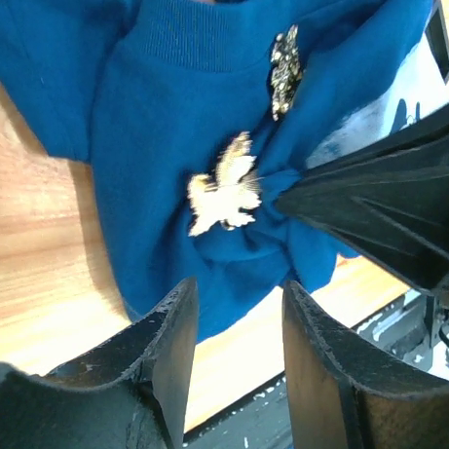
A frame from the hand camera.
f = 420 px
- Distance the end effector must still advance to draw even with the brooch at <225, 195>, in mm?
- 45 millimetres
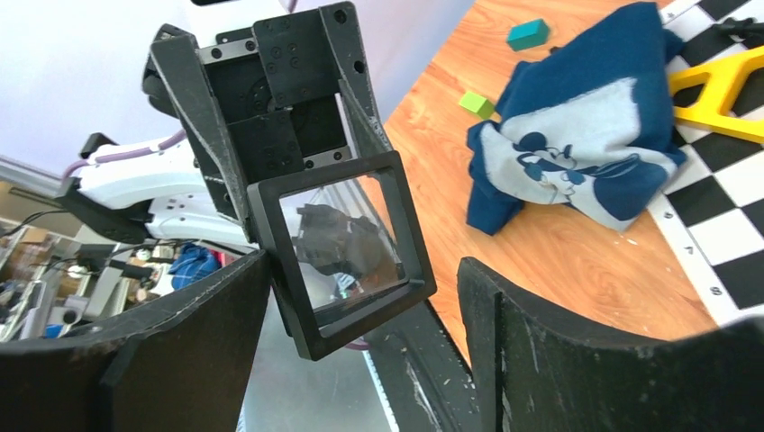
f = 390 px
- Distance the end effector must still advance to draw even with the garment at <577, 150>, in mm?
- 204 millimetres
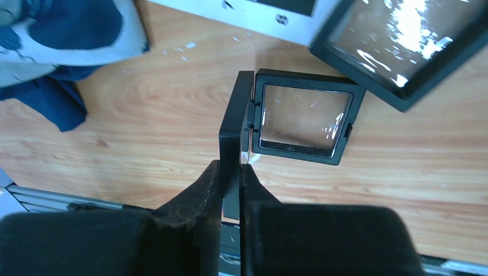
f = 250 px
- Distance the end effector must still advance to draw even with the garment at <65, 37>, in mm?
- 70 millimetres
